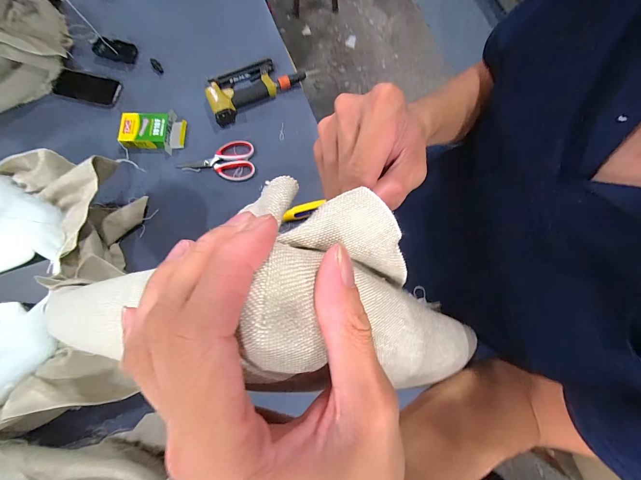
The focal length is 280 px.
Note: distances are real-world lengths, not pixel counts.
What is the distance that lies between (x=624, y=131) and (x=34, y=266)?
0.763 m

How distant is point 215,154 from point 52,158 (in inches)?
11.70

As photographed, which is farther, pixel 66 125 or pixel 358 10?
pixel 358 10

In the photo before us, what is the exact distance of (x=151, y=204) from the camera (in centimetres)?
67.2

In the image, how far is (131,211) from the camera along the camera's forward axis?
63.3cm

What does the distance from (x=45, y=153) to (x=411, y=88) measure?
178.7 cm

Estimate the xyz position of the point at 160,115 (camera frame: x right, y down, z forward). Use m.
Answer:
(-0.393, -0.306, 0.692)

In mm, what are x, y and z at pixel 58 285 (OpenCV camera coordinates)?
(-326, 57, 352)

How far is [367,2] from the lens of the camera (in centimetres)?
170.2

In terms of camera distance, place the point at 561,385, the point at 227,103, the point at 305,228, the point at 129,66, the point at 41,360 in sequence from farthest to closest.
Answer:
the point at 129,66
the point at 227,103
the point at 41,360
the point at 561,385
the point at 305,228

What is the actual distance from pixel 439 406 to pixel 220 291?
20.2 centimetres

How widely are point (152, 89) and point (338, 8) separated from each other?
142.5 centimetres

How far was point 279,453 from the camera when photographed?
86 millimetres

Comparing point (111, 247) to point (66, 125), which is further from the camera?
point (66, 125)

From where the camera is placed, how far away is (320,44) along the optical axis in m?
1.678

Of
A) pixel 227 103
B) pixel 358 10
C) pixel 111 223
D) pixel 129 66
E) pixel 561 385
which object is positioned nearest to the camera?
pixel 561 385

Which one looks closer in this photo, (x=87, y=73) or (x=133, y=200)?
(x=133, y=200)

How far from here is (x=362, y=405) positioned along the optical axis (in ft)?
0.341

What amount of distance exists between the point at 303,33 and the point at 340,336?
206.0 cm

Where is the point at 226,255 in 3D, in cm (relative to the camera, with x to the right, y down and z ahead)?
(-2.9, 0.5, 8.8)

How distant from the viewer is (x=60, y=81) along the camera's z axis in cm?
74.2

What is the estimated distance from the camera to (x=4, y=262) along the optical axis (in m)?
0.490

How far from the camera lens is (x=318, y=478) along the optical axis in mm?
90
